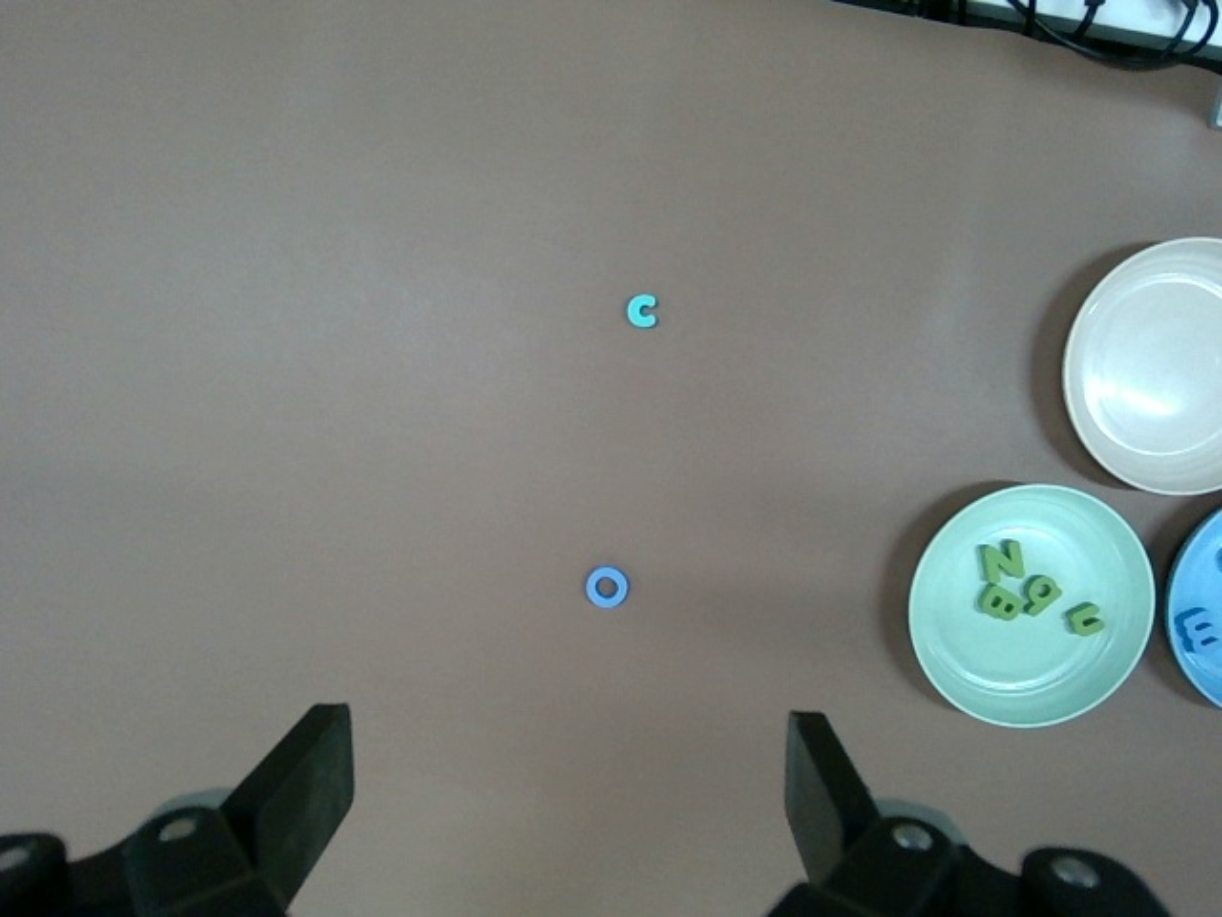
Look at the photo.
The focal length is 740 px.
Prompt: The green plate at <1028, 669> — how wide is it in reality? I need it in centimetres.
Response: 19.7 centimeters

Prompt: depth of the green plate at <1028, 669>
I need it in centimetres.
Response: 60.7 centimeters

